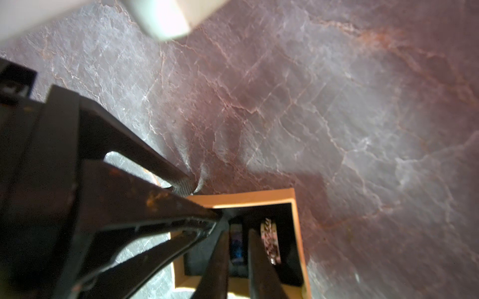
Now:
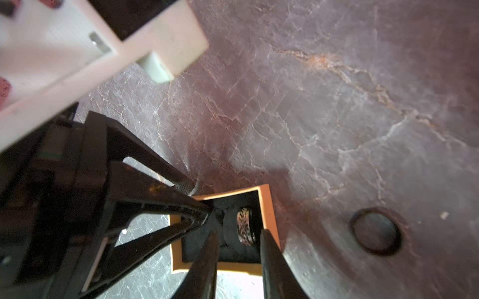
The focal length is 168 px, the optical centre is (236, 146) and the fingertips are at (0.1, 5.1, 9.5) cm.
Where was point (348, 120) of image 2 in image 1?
[413, 121]
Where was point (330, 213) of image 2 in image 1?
[381, 235]
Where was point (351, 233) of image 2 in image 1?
[406, 259]
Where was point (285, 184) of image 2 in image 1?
[322, 197]
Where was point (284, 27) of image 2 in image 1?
out of view
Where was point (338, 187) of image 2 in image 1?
[393, 205]
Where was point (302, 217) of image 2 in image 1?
[343, 238]
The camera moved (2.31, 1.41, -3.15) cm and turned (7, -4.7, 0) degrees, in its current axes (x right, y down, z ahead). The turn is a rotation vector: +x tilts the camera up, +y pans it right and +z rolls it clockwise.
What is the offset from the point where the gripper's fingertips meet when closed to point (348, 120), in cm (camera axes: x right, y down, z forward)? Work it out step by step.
In image 1: (413, 121)
Lens distortion: small
Corrected for the turn = (413, 121) rotated by (-7, 4.7, 0) degrees = (443, 140)
Shift in x = 443 − 348 = 95 px
Pixels from centre = 443 − 236 = 207 px
Depth = (focal length × move right − pixels from centre × move ahead) ÷ shift = (168 × 2.31 − 207 × (-3.15)) ÷ 95 = (388.08 − (-652.05)) ÷ 95 = 1040.13 ÷ 95 = 10.9 cm
Right of the camera = (x − centre x) × depth ÷ focal length = (348 − 236) × 10.9 ÷ 168 = 7.3 cm
Down from the camera = (y − centre y) × depth ÷ focal length = (120 − 146) × 10.9 ÷ 168 = -1.7 cm
Offset = (right, down, depth) − fingertips = (7.3, -1.7, 10.9) − (0.1, 5.1, 9.5) = (7.2, -6.8, 1.4) cm
Between the fingers? no
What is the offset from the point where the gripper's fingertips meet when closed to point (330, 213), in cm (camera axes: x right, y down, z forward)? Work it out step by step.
In image 1: (381, 235)
Lens distortion: small
Corrected for the turn = (381, 235) rotated by (-7, 4.7, 0) degrees = (421, 273)
Shift in x = 421 − 330 = 91 px
Pixels from centre = 421 − 236 = 185 px
Depth = (focal length × move right − pixels from centre × move ahead) ÷ shift = (168 × 2.31 − 185 × (-3.15)) ÷ 91 = (388.08 − (-582.75)) ÷ 91 = 970.83 ÷ 91 = 10.7 cm
Right of the camera ≈ 6.0 cm
Down from the camera ≈ 4.0 cm
Offset = (right, down, depth) − fingertips = (6.0, 4.0, 10.7) − (0.1, 5.1, 9.5) = (5.9, -1.1, 1.2) cm
Between the fingers? no
